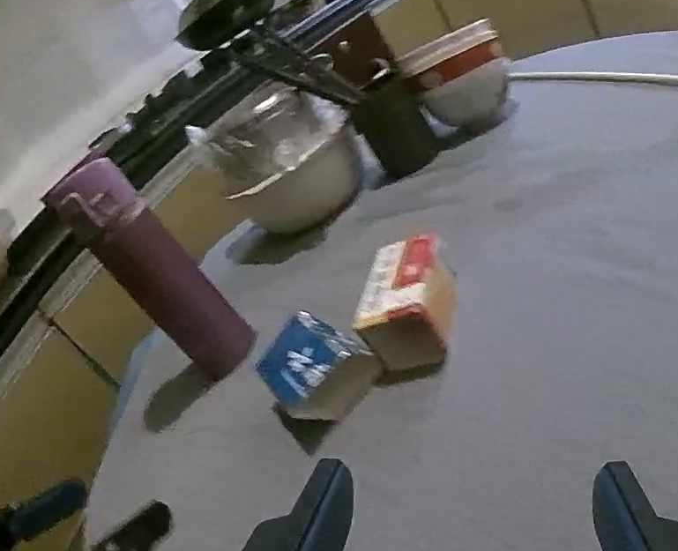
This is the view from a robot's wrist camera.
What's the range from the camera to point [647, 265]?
approx. 29.6 cm
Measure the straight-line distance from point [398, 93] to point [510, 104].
approx. 14.5 cm
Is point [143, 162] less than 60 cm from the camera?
no
